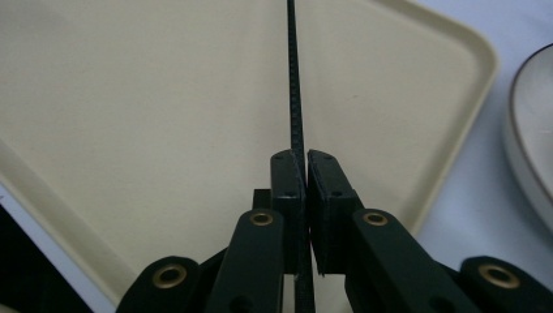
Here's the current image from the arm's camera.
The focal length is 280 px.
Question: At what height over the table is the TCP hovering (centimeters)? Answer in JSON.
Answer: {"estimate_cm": 3.6}

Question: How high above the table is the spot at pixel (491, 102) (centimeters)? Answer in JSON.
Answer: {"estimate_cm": 0.0}

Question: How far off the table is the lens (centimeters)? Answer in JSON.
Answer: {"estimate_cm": 13.9}

